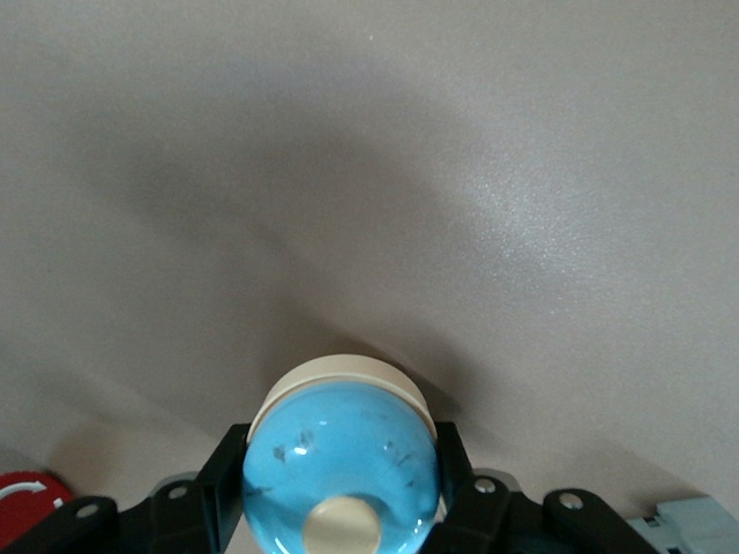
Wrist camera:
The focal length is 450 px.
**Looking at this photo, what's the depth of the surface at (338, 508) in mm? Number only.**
108

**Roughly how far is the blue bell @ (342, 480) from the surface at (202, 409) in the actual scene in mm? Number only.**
71

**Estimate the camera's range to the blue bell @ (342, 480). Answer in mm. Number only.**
111

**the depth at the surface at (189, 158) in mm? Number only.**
139

